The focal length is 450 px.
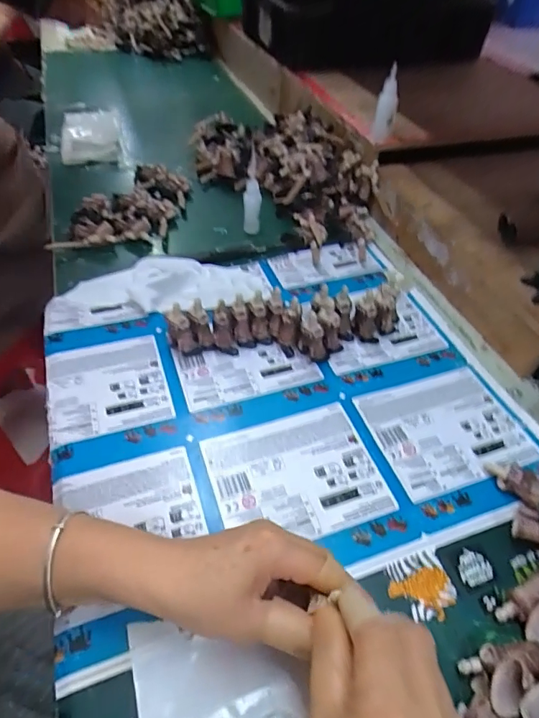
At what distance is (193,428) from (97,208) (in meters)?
0.383

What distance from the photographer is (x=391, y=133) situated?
1.998 feet

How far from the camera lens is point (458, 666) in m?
0.286

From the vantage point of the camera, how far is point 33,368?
1260 mm

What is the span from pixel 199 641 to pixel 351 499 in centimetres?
14.8

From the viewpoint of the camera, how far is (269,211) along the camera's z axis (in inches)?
25.05

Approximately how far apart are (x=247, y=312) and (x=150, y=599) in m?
0.268

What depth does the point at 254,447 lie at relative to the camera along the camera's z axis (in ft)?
1.285

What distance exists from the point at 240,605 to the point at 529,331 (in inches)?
14.22

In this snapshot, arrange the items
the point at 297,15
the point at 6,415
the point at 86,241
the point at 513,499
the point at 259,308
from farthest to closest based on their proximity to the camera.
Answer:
1. the point at 6,415
2. the point at 297,15
3. the point at 86,241
4. the point at 259,308
5. the point at 513,499

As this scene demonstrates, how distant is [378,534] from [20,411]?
1210mm

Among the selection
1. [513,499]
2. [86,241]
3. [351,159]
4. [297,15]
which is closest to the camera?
[513,499]

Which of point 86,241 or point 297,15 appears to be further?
point 297,15

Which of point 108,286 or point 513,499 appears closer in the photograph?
point 513,499

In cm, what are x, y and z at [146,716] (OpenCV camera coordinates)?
(-7.1, 20.9, 26.5)

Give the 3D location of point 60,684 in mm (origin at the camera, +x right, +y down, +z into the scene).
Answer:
(-126, 196, 274)

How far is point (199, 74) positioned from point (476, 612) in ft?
3.716

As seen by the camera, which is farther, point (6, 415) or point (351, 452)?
point (6, 415)

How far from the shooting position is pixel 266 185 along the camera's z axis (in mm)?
669

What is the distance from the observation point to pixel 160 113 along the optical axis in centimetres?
104.2

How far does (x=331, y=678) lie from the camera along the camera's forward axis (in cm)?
21.6

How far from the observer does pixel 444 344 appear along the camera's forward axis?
483 mm

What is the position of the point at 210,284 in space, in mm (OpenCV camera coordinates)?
(-68, -86, 526)
